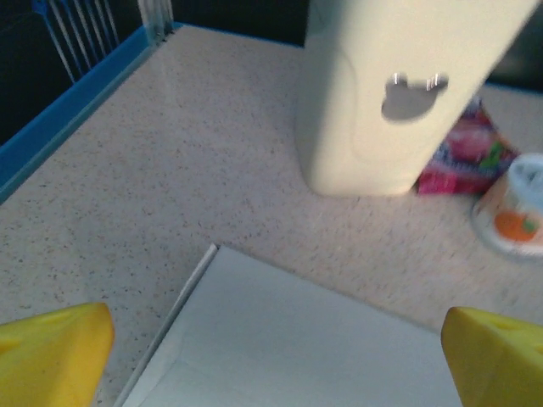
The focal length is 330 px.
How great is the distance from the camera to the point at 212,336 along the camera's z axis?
0.245 meters

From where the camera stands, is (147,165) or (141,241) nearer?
(141,241)

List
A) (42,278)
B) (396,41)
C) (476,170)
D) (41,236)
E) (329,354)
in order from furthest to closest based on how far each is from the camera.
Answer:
1. (476,170)
2. (41,236)
3. (42,278)
4. (329,354)
5. (396,41)

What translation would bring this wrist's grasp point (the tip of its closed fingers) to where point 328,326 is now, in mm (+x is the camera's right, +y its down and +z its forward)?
(43, 61, 162)

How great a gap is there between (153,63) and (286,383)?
1.471ft

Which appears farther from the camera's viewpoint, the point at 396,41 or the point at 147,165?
the point at 147,165

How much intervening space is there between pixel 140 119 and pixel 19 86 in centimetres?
13.4

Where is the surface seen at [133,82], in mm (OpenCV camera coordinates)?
(-185, -162, 441)

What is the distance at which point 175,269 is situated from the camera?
27.7 centimetres

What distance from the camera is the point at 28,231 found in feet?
0.953

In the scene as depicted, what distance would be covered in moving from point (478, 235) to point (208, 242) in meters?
0.258

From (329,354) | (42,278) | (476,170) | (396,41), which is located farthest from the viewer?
(476,170)

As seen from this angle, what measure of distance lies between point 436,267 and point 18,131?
47.5cm

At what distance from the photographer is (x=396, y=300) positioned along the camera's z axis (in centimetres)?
27.2

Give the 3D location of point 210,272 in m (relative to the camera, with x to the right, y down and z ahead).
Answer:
(-0.050, 0.058, 0.275)

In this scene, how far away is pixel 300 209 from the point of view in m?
0.325

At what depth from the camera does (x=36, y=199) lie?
31.3cm

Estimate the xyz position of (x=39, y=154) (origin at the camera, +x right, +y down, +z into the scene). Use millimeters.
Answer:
(-260, -54, 367)

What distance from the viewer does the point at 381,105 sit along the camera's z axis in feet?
0.808

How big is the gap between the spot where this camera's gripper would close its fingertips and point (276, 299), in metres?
0.178

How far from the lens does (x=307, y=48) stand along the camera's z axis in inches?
11.65

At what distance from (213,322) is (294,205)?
135mm

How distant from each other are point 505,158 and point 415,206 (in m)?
0.113

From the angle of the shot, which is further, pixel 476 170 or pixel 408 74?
pixel 476 170

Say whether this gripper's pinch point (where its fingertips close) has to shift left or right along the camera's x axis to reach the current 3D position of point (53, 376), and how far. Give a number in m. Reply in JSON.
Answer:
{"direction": "left", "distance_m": 0.049}

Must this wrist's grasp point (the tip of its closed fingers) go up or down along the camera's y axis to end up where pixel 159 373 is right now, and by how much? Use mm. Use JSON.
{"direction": "down", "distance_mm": 84}

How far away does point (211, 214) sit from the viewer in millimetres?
314
